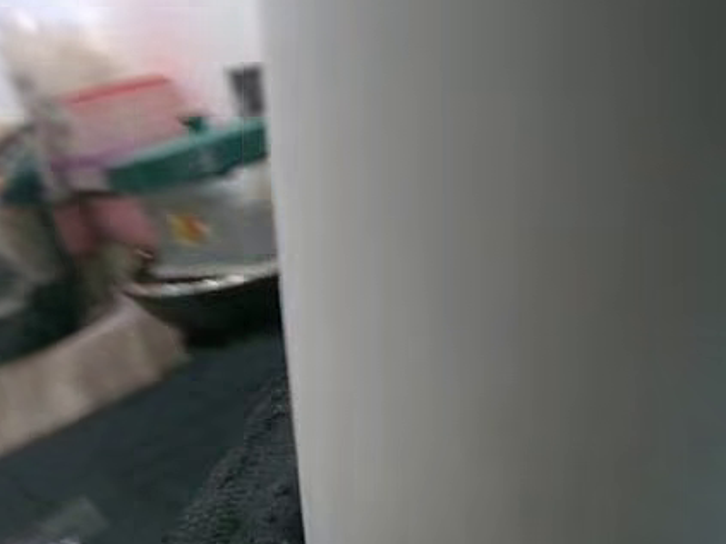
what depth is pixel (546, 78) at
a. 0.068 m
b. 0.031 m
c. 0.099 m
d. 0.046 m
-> d
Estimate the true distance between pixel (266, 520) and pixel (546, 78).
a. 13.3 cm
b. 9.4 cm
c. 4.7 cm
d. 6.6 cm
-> c
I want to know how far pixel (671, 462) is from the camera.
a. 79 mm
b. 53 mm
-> b
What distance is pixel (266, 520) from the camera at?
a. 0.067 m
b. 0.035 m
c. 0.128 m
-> a
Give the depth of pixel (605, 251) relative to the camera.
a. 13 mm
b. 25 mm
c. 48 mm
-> c
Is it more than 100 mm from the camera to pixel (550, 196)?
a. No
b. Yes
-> a
